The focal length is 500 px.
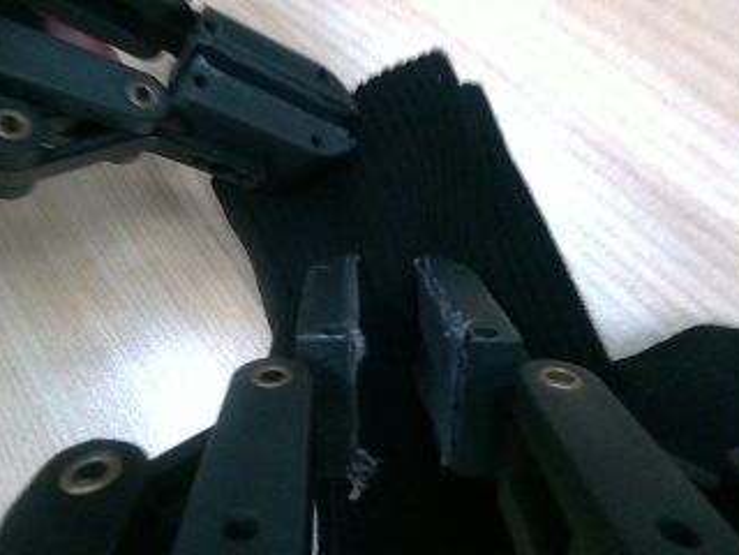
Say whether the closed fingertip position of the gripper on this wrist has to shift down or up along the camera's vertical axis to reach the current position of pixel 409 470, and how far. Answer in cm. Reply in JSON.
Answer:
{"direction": "down", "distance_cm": 2.7}

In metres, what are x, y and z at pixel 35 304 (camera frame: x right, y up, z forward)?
(-0.097, -0.008, 0.138)

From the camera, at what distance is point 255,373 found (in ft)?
0.218

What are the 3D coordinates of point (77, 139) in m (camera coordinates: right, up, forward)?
(-0.053, 0.025, 0.087)

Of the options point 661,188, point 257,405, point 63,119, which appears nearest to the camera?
point 257,405

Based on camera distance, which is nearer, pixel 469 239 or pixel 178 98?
pixel 178 98

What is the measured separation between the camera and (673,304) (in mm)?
123

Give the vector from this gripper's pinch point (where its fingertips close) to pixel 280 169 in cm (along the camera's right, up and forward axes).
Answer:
(-2.2, 3.3, 0.2)

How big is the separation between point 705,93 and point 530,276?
80 mm

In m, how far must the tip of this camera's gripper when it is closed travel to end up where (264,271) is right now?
0.028

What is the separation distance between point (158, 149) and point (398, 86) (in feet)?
0.187

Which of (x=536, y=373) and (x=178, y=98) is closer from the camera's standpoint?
(x=536, y=373)

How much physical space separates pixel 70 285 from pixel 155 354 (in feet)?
0.118

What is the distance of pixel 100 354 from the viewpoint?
0.132m

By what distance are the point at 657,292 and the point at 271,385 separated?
102 mm

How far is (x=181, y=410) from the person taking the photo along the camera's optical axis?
0.125m

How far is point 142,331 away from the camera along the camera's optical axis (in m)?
0.132

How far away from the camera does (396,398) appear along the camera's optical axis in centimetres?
9.9

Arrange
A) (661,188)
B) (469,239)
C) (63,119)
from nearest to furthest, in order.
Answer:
(63,119) < (469,239) < (661,188)

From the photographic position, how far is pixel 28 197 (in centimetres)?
15.0

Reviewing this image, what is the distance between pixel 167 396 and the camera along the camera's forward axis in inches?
4.98

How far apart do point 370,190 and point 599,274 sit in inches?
2.40

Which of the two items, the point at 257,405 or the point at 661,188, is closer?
the point at 257,405

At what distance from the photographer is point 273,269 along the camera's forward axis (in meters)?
0.114

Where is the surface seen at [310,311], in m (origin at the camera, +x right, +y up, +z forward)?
(-0.009, -0.005, 0.079)

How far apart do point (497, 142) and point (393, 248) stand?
0.120 feet

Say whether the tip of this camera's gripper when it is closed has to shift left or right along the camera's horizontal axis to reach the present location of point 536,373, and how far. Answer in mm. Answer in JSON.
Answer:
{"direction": "right", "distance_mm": 21}
